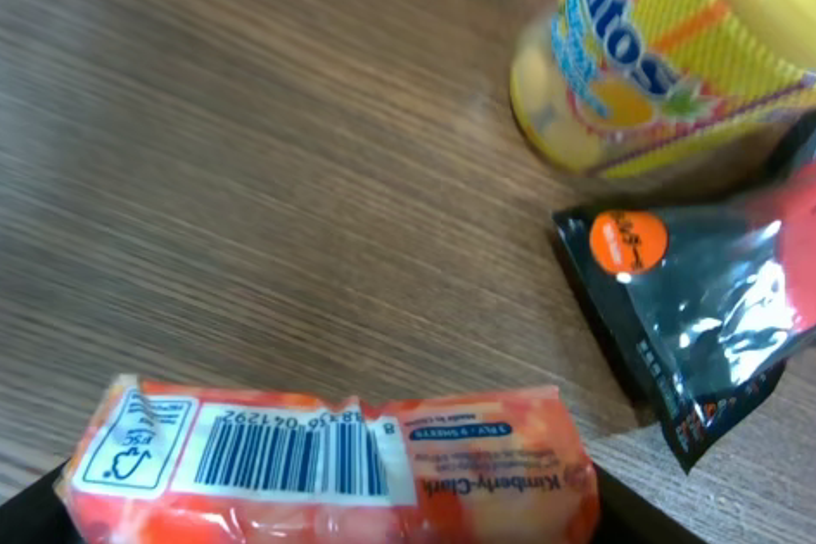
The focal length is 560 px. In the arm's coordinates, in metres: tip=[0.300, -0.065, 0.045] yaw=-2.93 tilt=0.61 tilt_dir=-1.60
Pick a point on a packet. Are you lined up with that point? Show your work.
Packet: at (223, 484)
Going straight down, the gripper lands at: (325, 467)
Error right in the image ≈ -0.016 m
Error up in the image ≈ 0.005 m (measured parallel to the ground, though from here the point appears below the landing spot)
Image right, in the arm's axes = (cos(yaw), sin(yaw)) = (cos(-2.93), sin(-2.93)) = (-0.978, -0.210)
Image up, in the arm's axes = (-sin(yaw), cos(yaw)) = (0.210, -0.978)
Move = error right · image right + error up · image up = -0.016 · (-0.978, -0.210) + 0.005 · (0.210, -0.978) = (0.017, -0.002) m
Goal = tip + move = (0.300, -0.065) + (0.017, -0.002) = (0.317, -0.067) m
Length of the move = √(0.017² + (-0.002)²) = 0.017 m
Lined up (within 0.02 m)? 0.017 < 0.02, so yes
